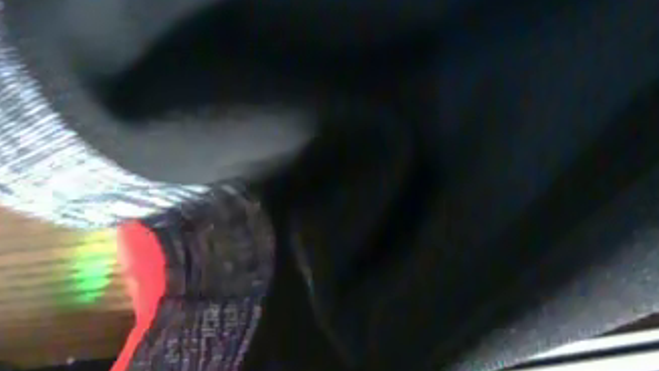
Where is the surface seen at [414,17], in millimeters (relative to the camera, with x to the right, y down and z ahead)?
(18, -36, 138)

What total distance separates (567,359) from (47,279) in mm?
162

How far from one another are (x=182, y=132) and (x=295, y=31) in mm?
32

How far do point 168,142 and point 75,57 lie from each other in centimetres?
2.5

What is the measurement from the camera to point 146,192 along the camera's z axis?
15.1 centimetres

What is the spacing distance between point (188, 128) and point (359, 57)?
4.0cm

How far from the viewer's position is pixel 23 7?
0.415 feet

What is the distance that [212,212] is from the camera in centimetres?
15.4

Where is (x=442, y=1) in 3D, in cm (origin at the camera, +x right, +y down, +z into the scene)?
(2.4, -3.9, 13.6)

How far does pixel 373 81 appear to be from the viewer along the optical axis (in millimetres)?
144

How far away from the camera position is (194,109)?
0.142 metres

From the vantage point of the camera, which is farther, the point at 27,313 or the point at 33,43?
the point at 27,313

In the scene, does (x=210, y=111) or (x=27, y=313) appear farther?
(x=27, y=313)

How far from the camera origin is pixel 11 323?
0.217m

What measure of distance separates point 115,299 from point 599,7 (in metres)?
0.161

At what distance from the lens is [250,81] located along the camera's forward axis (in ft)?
0.466

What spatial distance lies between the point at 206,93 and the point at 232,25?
15 millimetres

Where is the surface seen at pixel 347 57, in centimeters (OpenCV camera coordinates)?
(0.4, -2.8, 14.3)

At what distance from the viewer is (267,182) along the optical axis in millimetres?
154

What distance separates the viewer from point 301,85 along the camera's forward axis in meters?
0.144
